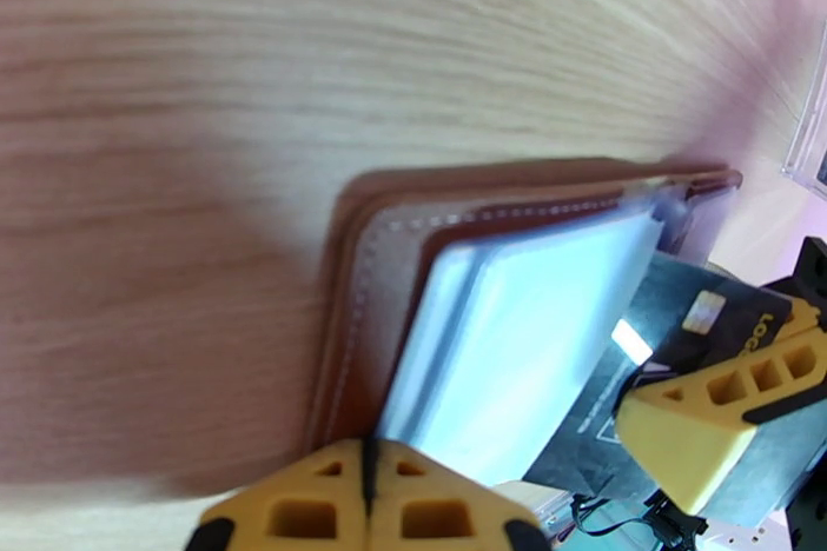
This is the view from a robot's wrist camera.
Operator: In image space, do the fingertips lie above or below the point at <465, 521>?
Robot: above
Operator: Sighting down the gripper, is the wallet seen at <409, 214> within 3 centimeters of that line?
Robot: no
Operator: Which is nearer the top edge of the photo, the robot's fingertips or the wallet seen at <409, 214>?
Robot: the wallet seen at <409, 214>
